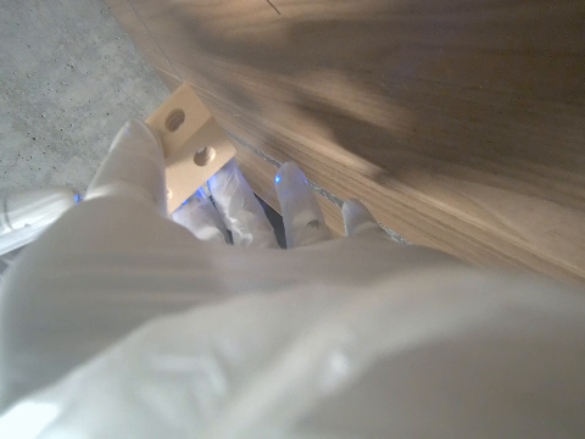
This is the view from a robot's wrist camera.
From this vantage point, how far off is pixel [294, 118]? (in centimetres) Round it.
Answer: 25 cm.
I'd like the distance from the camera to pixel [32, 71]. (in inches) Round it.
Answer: 21 in.
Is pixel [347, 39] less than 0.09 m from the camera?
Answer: No.
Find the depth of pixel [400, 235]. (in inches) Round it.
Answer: 10 in.
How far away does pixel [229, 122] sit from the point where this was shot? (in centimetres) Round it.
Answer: 44 cm.
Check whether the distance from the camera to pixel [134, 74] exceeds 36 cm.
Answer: Yes.
